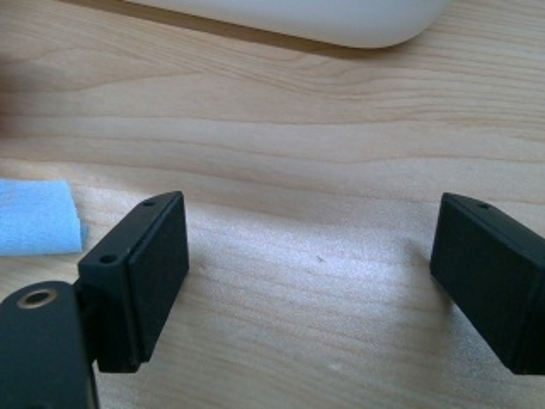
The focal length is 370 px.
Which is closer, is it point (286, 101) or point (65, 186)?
point (65, 186)

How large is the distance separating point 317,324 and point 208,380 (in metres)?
0.030

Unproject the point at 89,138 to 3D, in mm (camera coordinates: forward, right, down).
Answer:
(125, -62, -22)

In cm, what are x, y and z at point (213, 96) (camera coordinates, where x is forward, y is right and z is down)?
(13.4, -2.1, -3.9)

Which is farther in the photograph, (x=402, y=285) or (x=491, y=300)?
(x=402, y=285)

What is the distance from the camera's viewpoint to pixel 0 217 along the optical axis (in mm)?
97

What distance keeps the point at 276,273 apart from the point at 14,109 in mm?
111

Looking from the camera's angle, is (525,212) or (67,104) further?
(67,104)

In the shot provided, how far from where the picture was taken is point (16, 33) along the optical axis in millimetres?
153

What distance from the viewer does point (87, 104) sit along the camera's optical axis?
133mm

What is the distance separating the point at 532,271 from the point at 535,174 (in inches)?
2.80

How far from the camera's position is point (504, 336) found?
0.220 ft

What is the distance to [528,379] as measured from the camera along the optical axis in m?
0.082

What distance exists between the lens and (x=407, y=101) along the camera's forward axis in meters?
0.132

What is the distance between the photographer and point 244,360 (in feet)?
0.299

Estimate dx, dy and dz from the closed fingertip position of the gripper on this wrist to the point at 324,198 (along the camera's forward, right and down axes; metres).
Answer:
(0.001, 0.005, -0.008)

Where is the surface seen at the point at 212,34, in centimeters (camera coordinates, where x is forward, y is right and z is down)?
(15.0, -2.5, -6.9)

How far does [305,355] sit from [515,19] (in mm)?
162

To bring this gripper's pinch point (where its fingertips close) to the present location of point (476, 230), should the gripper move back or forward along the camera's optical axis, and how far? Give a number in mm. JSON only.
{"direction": "back", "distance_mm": 38}

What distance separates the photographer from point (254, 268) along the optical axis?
0.103 metres

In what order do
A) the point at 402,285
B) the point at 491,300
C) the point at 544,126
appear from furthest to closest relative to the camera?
the point at 544,126, the point at 402,285, the point at 491,300

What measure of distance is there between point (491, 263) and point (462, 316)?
3.1 centimetres

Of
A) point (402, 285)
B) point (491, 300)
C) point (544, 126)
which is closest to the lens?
point (491, 300)

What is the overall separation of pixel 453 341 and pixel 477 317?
0.071ft

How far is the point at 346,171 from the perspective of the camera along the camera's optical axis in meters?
0.117

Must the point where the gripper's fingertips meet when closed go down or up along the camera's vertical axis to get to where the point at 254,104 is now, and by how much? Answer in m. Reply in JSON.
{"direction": "up", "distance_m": 0.042}

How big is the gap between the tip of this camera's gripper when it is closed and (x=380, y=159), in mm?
33
